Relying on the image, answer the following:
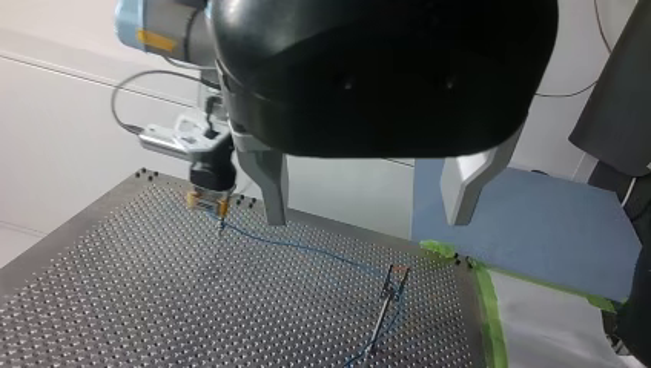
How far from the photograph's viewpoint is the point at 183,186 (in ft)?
3.59

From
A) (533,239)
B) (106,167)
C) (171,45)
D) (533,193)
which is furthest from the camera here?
(106,167)

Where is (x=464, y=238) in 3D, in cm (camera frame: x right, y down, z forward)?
(34.7, 10.4, 121.2)

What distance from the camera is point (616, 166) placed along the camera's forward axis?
1.43 metres

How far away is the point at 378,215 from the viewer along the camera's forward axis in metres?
1.61

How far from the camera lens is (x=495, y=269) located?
3.654 ft

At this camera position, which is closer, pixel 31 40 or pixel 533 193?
pixel 533 193

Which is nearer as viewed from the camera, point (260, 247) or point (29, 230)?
point (260, 247)

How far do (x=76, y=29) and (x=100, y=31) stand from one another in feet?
0.30

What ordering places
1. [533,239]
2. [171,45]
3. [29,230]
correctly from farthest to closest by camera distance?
1. [29,230]
2. [533,239]
3. [171,45]

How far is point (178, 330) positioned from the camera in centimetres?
69.9

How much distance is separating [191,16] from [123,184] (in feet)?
1.72

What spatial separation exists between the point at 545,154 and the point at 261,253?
3.922 feet

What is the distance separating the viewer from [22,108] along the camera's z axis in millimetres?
1596

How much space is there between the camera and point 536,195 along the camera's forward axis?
4.603 feet

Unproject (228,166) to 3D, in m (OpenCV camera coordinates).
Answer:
(-0.160, -0.050, 0.728)

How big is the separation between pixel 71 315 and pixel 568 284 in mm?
1061

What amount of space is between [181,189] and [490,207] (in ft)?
2.74

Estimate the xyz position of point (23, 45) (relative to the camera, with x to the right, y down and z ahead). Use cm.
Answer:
(-107.7, -53.9, 163.6)

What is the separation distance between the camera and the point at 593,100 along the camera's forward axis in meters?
1.52

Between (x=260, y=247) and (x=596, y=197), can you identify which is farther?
(x=596, y=197)

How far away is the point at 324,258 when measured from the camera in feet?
3.15

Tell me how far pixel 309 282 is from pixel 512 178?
859mm
